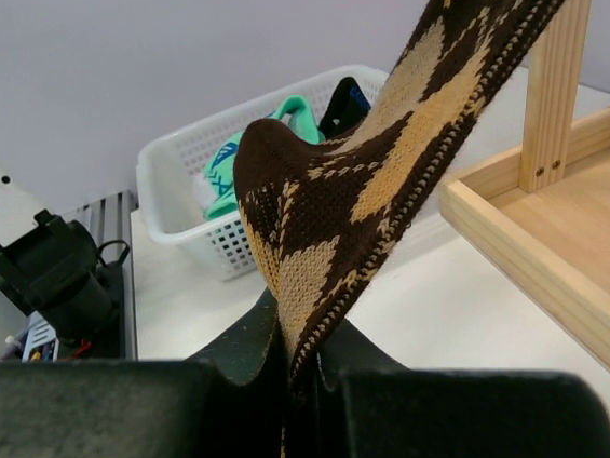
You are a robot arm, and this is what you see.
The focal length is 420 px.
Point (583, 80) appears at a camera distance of 0.66m.
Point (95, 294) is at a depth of 0.45m.
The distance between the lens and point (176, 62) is 0.65m.
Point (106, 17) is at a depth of 0.59m.
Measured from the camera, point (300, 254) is 0.10m away.
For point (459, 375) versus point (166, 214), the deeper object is point (166, 214).
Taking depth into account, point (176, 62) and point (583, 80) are 0.64m apart.
